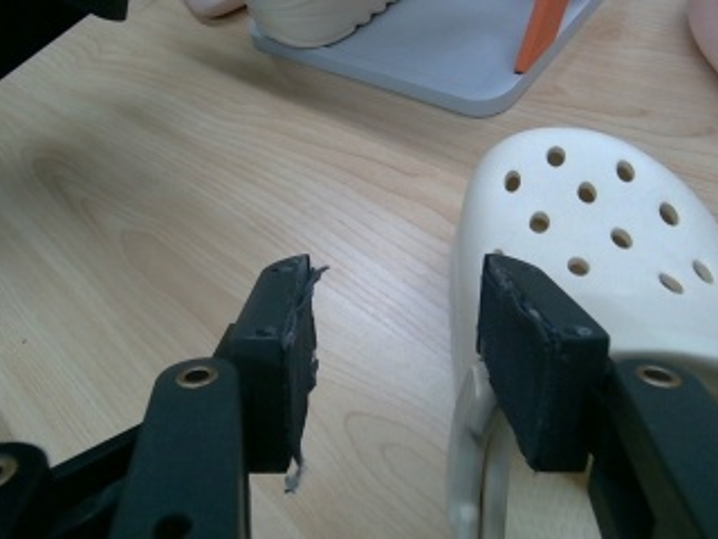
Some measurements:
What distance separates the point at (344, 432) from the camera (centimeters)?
The point at (344, 432) sits about 21.2 cm away.
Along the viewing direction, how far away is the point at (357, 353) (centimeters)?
It's roughly 23.1 cm from the lens.
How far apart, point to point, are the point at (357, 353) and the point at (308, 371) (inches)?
5.6 in
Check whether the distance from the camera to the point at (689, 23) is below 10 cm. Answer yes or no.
no
